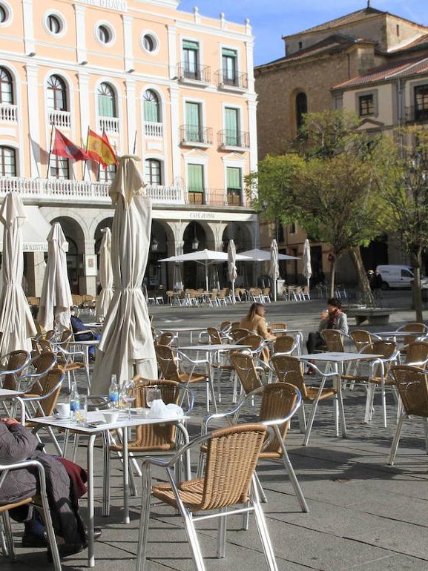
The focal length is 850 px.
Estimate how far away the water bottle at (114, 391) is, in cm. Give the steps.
Endpoints: (114, 374), (114, 408)
Real span ~ 22.6 cm
Apparent span = 408 - 374 = 34 px
Distance from the camera = focal length * real span / apparent span = 850 * 22.6 / 34 = 565.0 cm
